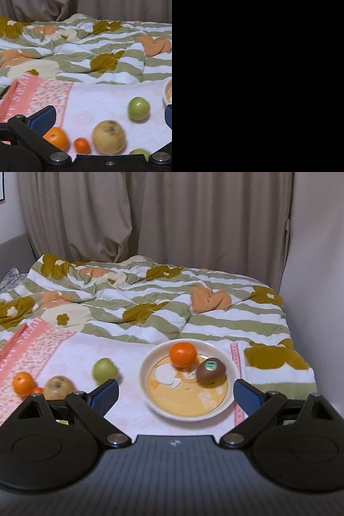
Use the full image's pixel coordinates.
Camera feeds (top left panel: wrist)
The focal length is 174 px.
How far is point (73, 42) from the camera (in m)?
1.045
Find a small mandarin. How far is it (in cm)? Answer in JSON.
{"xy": [82, 145], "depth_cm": 32.0}
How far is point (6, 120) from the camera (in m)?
0.386
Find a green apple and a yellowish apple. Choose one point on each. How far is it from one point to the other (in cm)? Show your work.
Green apple: at (138, 109), depth ≈ 38.7 cm
Yellowish apple: at (108, 137), depth ≈ 31.0 cm
Difference across the image ≈ 7.6 cm
Depth difference = 38.7 - 31.0 = 7.7 cm
Total distance = √(difference across the image² + depth difference²) = √(7.6² + 7.7²) = 10.8 cm
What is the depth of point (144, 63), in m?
0.944
